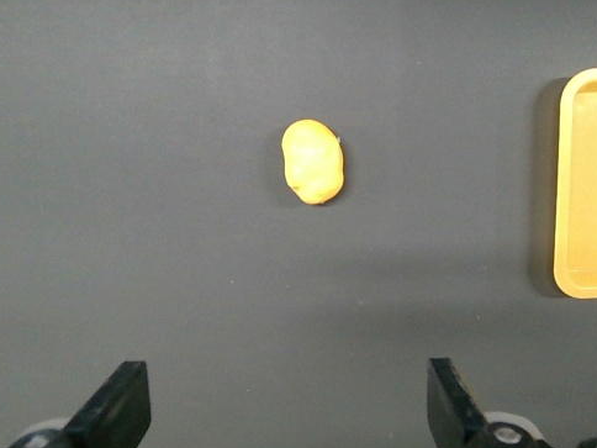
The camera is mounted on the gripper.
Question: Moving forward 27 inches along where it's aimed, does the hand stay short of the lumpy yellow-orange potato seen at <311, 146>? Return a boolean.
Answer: false

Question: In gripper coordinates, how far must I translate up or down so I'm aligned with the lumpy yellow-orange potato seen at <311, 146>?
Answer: 3.9 inches up

